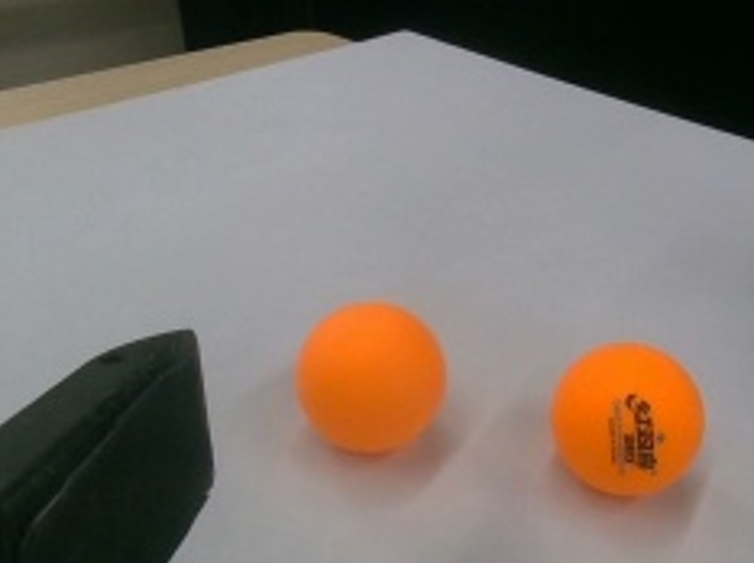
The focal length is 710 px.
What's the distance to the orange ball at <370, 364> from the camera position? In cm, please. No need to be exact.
approx. 17 centimeters
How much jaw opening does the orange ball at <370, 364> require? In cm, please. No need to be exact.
approx. 4 centimeters
